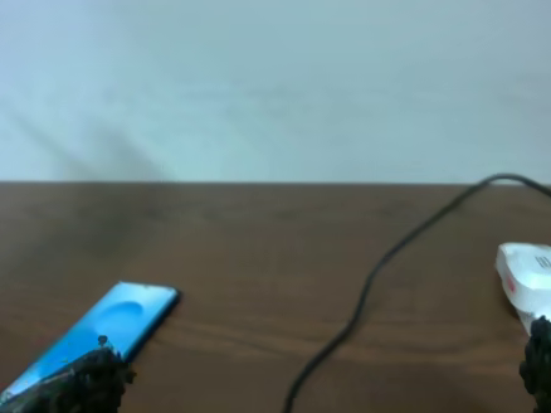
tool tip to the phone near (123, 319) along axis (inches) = 8.8
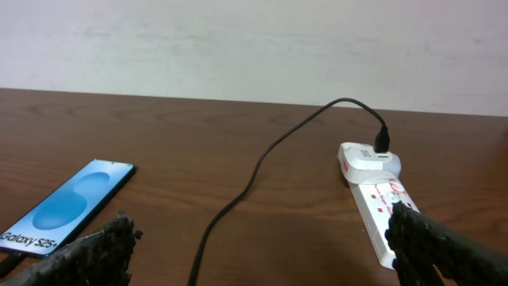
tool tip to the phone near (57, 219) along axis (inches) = 6.0
